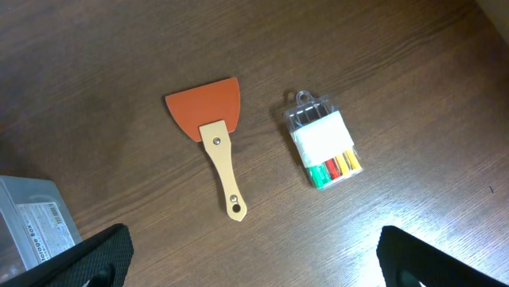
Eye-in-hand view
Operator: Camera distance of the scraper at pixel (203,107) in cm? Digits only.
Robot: 34.2
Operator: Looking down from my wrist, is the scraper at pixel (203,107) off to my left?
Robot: yes
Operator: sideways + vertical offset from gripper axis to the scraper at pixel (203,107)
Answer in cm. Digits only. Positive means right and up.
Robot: -6.6, -2.8
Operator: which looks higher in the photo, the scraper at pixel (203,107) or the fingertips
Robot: the scraper at pixel (203,107)
